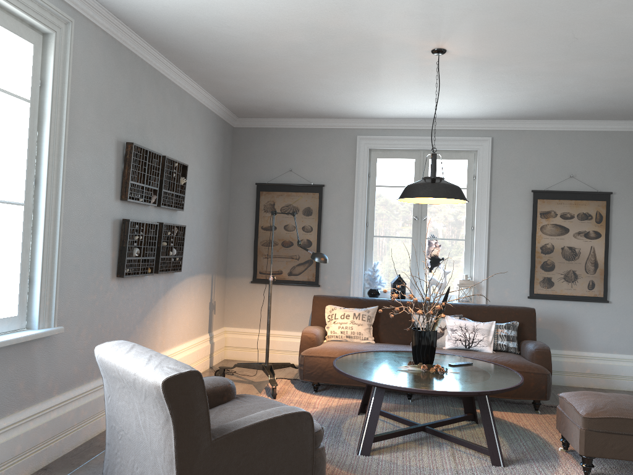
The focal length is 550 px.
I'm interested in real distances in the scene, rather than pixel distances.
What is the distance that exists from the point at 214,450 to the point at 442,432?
2.03m

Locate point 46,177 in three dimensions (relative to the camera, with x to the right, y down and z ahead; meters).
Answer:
(-1.50, -0.32, 3.05)

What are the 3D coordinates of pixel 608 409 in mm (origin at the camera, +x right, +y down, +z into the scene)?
(1718, 1034, 3224)

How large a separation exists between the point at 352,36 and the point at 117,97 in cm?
166

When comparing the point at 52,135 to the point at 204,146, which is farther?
the point at 204,146

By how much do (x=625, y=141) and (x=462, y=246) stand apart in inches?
77.4

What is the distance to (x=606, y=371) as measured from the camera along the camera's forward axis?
5.57 metres

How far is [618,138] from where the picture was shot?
5673mm

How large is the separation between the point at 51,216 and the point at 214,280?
2891mm

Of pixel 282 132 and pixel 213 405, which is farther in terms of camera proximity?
pixel 282 132

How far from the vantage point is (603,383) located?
5576 millimetres

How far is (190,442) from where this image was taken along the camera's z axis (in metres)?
2.14

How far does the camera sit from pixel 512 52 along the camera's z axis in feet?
12.7

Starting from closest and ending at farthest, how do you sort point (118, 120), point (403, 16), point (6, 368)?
point (6, 368) < point (403, 16) < point (118, 120)

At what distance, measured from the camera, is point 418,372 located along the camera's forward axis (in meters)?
3.72

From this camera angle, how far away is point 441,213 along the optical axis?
5973 millimetres

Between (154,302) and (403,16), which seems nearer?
(403,16)

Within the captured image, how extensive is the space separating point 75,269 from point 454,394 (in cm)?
241

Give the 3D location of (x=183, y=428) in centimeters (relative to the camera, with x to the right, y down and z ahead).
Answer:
(-51, 75, 212)

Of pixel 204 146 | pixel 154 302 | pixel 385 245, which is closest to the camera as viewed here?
pixel 154 302

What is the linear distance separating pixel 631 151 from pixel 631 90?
1.25 metres

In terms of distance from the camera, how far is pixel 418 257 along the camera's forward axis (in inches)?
235

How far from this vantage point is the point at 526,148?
581 centimetres
